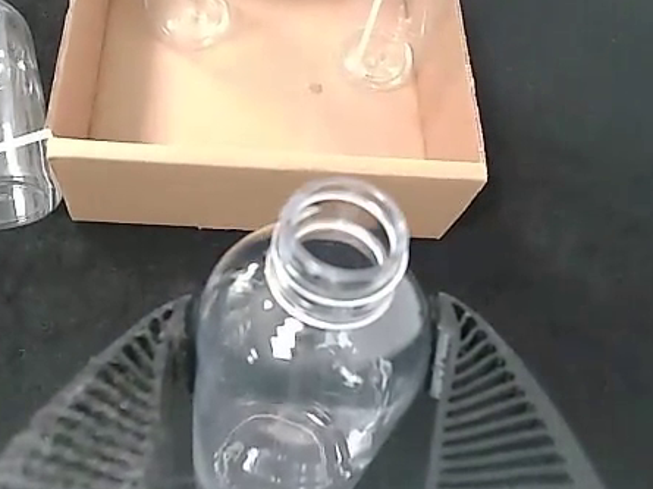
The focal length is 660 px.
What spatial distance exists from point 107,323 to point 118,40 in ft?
0.431

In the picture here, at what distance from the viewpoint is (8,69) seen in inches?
10.04

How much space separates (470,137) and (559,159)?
0.250 feet

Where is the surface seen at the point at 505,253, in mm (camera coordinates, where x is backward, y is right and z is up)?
(-279, 73, -3)

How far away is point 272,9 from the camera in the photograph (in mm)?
314

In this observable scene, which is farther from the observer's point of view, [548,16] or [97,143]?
[548,16]

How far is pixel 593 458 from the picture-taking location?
254mm

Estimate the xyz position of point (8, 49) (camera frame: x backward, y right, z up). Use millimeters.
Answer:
(-258, -127, 78)

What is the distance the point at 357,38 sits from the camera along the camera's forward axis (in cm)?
30.2

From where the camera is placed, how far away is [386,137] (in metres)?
0.292

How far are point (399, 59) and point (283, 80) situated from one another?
54mm

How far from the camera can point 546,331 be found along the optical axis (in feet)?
0.883

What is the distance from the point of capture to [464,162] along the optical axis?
0.777ft

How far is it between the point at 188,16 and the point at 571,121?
180mm

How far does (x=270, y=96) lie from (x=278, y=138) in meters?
0.023

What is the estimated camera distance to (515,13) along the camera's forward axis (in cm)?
32.7

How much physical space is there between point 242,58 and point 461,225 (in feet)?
0.405

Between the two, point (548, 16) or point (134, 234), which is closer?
point (134, 234)

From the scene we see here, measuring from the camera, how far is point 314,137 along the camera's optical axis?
0.287m

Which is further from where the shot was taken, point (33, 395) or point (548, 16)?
point (548, 16)

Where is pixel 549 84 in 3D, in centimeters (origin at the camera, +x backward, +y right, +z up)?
(-31.4, 10.4, 7.5)
